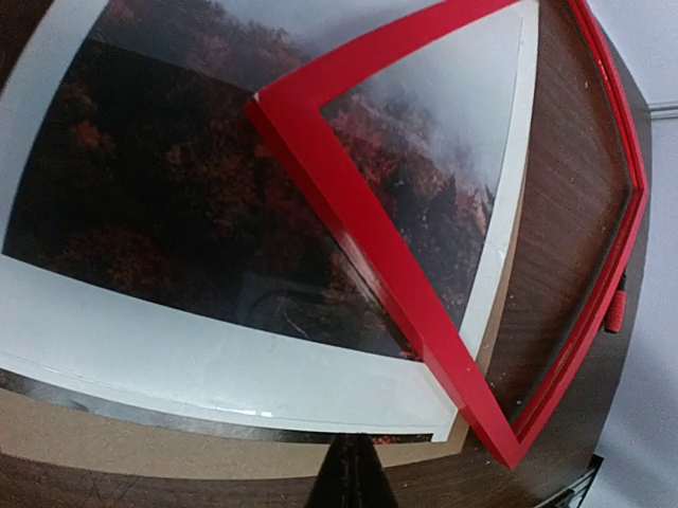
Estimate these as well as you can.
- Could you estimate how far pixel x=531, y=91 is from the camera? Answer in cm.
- Looks like 25.1 centimeters.
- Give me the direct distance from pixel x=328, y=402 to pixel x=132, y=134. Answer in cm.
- Looks like 16.3 centimeters.
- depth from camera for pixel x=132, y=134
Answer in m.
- Looks like 0.123 meters.
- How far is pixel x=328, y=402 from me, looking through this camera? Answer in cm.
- Pixel x=328, y=402 sits about 18.4 centimeters away.
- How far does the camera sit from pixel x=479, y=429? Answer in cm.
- I'd say 23.1 centimeters.
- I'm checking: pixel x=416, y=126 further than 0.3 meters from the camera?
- No.
